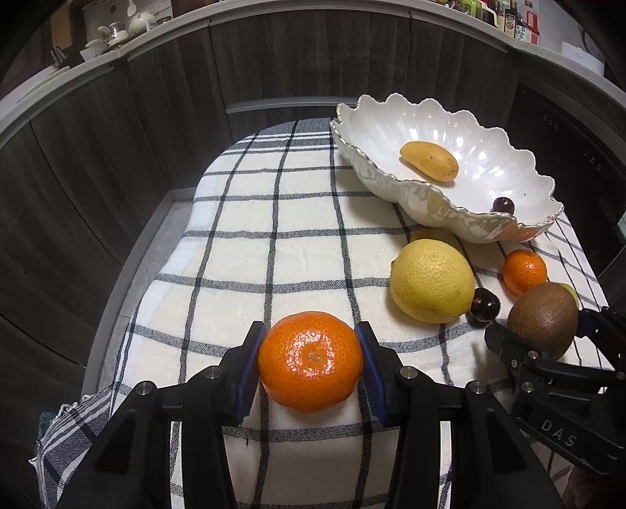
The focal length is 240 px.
depth from camera for the spot at (375, 147)
[a] 280 mm [b] 701 mm [c] 1108 mm [d] 443 mm
Answer:
[a] 280 mm
Is the distance from the camera to the spot at (233, 218) smaller than the distance from the camera to the spot at (391, 185)?
[a] No [b] Yes
Answer:
[a] No
So how far away from us is the spot at (420, 337) in this picture?
[a] 152 mm [b] 91 mm [c] 33 mm [d] 55 mm
Answer:
[a] 152 mm
Please tell me whether the spot at (233, 381) or the spot at (197, 352) is farther from the camera.
[a] the spot at (197, 352) [b] the spot at (233, 381)
Answer:
[a] the spot at (197, 352)
